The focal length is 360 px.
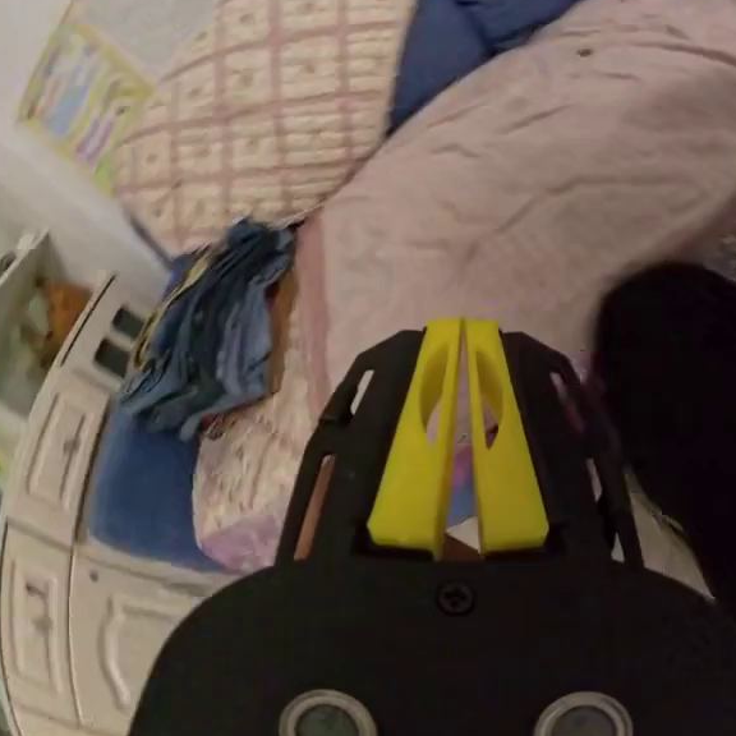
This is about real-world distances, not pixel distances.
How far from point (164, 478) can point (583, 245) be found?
3.535ft

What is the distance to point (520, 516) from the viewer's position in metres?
0.064

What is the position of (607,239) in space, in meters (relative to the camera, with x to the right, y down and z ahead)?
(0.254, -0.136, 0.309)

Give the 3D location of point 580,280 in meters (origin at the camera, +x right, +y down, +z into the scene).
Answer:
(0.221, -0.090, 0.322)

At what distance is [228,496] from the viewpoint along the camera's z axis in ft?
2.537

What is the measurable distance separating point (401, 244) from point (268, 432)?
442mm

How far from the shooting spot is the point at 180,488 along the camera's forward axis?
92.4 centimetres

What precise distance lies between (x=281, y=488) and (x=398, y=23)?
107.1 centimetres

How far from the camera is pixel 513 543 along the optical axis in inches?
2.39

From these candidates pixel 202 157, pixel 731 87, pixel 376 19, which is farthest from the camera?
pixel 202 157

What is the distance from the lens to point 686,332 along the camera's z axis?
0.221m

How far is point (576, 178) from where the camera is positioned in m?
0.363

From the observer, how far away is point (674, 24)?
0.281m

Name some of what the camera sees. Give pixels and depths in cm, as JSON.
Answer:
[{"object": "pink bedspread", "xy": [561, 170], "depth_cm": 38.6}]

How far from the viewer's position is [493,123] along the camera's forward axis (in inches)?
21.99

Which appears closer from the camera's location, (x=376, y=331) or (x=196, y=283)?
(x=376, y=331)

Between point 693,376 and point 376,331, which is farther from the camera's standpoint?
point 376,331

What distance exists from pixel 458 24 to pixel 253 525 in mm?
1298
